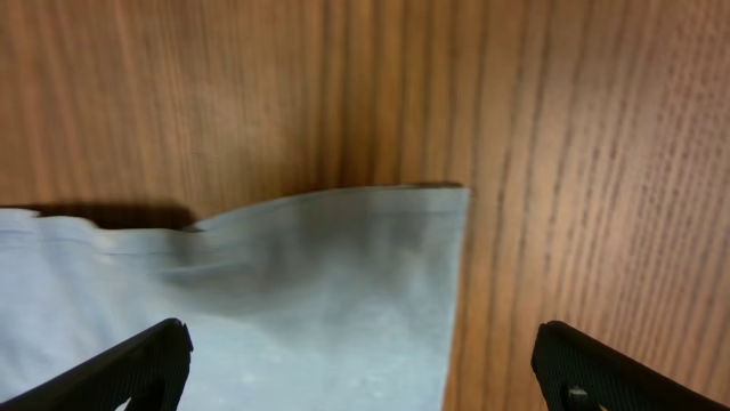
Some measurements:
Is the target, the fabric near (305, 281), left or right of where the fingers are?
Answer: Left
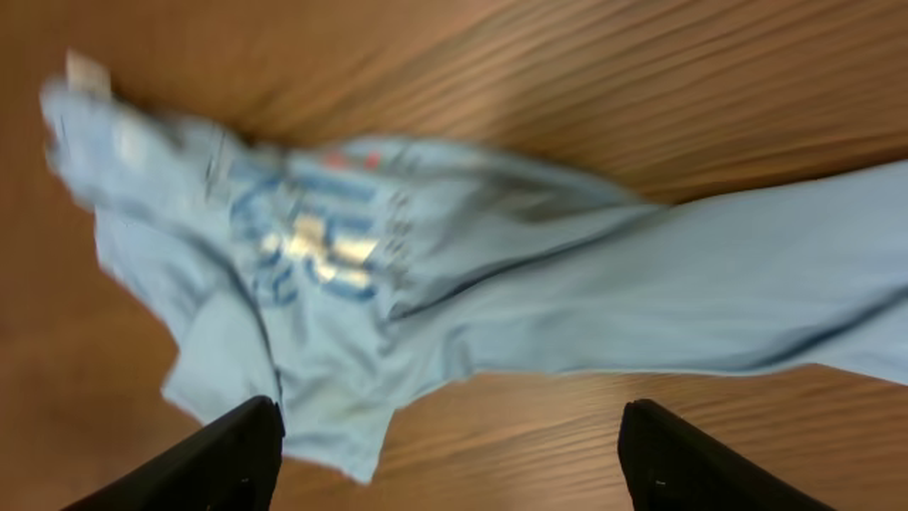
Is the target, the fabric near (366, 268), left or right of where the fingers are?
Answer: Left
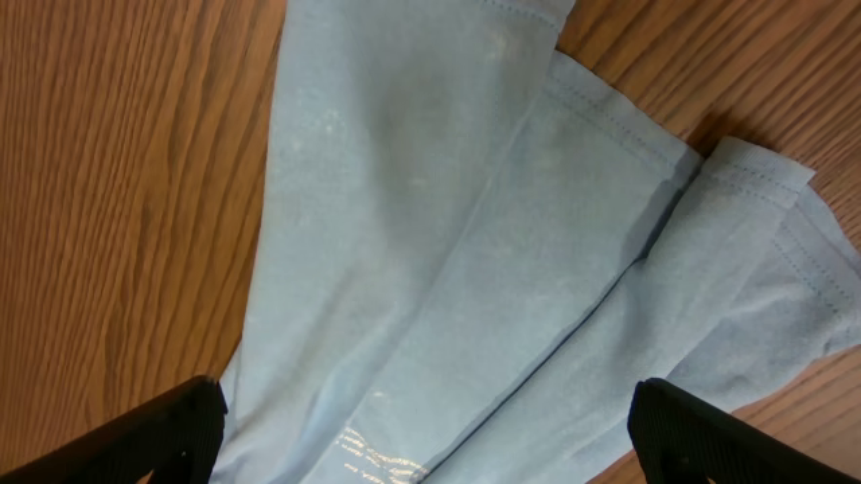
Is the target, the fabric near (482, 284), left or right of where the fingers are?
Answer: Right
